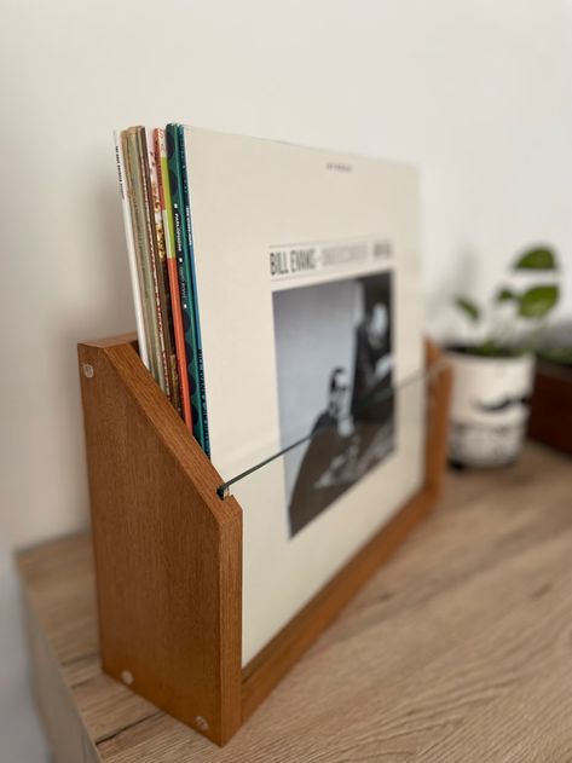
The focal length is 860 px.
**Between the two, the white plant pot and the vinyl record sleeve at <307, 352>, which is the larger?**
the vinyl record sleeve

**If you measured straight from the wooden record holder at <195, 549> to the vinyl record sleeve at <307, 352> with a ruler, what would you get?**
roughly 6.7 inches

